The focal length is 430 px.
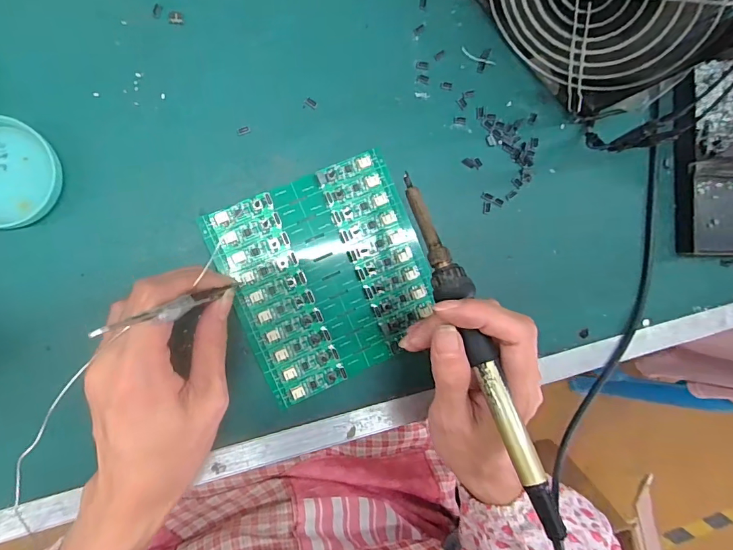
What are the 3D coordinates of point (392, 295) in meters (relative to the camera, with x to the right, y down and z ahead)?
(0.017, 0.015, 0.305)

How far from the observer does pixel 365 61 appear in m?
0.304

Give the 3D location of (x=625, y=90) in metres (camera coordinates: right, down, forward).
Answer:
(0.168, -0.121, 0.300)

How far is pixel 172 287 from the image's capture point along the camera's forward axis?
0.658 feet

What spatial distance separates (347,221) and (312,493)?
25.5 cm

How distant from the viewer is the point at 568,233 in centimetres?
34.6

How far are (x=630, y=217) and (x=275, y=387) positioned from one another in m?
0.304

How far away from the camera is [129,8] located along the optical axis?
261mm

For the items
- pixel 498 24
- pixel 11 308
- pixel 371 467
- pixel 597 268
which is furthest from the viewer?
pixel 371 467

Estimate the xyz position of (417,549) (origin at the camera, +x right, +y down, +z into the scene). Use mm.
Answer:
(39, 219, 345)

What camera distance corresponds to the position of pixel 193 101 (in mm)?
271

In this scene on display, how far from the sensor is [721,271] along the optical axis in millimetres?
379

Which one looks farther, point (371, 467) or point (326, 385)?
point (371, 467)

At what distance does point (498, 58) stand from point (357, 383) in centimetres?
25.9

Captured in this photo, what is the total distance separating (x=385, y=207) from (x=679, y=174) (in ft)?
0.788

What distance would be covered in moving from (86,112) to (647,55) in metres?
0.343

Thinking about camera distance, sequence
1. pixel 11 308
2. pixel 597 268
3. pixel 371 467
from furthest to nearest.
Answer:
pixel 371 467 → pixel 597 268 → pixel 11 308

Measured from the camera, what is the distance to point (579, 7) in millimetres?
274

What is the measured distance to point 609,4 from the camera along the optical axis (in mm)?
262

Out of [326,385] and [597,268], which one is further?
[597,268]

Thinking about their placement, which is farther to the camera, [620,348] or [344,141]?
[620,348]

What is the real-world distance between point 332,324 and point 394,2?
23.4 cm

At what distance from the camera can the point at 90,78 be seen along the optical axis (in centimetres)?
25.4
